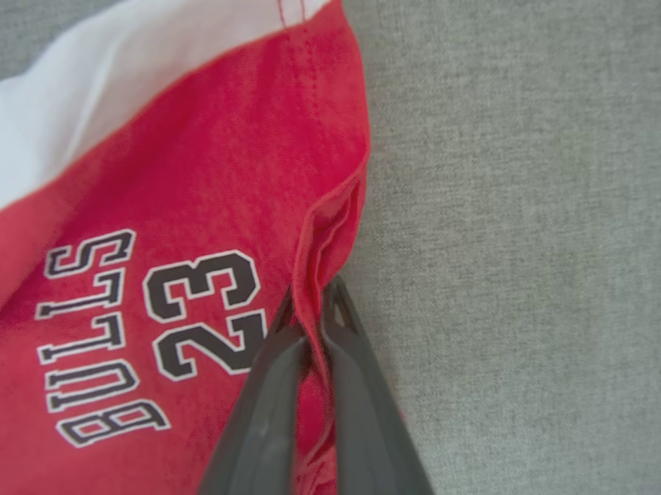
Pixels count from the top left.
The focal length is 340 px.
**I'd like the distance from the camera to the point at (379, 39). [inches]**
Around 3.6 inches.

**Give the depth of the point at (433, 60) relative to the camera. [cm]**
The camera is 9.2 centimeters from the point at (433, 60).

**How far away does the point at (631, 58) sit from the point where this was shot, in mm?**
Somewhere near 92 millimeters.

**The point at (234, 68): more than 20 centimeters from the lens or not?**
no

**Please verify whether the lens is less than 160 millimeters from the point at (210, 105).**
yes

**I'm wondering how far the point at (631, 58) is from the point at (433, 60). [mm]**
I get 57 millimeters.

